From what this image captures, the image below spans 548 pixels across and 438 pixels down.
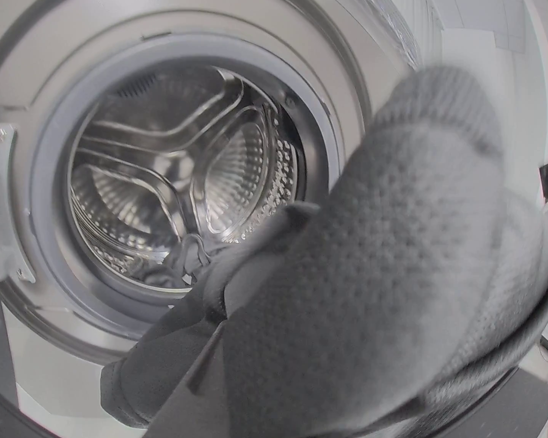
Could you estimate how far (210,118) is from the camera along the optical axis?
15.70 inches

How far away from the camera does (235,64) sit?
12.7cm

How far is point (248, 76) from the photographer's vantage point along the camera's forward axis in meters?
0.149

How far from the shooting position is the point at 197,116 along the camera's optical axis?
1.246 ft

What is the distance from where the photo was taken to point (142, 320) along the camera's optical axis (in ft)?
0.595

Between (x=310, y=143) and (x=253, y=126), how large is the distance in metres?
0.298

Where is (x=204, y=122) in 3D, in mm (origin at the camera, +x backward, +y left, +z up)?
(-392, 149, 216)

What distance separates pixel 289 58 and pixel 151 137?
324 millimetres

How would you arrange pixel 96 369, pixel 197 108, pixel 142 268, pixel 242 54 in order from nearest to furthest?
pixel 242 54
pixel 96 369
pixel 142 268
pixel 197 108

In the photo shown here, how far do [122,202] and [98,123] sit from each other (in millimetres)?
180

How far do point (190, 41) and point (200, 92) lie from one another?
0.328 m

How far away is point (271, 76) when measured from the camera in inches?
5.69

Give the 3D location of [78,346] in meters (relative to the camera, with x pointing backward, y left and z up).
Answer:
(-0.132, 0.213, -0.150)

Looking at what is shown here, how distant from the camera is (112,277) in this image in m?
0.191

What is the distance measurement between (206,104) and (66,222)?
0.379 meters

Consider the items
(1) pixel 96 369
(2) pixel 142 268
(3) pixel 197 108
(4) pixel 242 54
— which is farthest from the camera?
(3) pixel 197 108

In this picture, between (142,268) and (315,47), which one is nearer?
(315,47)

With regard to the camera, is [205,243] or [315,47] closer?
[315,47]

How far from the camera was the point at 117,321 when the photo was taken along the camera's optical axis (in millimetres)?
155

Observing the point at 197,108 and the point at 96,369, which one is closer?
the point at 96,369

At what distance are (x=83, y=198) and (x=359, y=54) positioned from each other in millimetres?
533

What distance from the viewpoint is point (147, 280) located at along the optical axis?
0.268 metres

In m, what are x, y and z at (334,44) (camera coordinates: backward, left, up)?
(-0.161, -0.070, 0.178)
